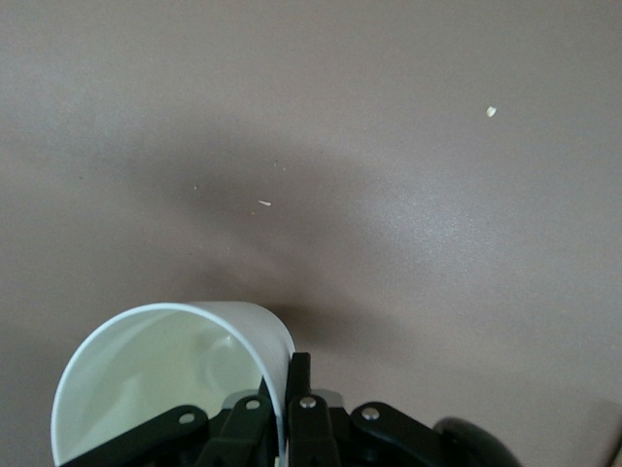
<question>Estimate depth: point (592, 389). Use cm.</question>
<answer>Roughly 20.1 centimeters.</answer>
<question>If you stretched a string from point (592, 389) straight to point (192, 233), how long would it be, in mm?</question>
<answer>Around 232 millimeters.</answer>
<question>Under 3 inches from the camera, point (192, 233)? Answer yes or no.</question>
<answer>No.</answer>
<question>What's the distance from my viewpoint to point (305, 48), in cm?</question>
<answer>About 19.4 centimeters from the camera.</answer>
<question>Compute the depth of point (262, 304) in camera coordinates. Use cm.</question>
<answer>Approximately 20.6 centimeters.</answer>
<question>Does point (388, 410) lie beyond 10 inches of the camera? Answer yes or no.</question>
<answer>No.</answer>
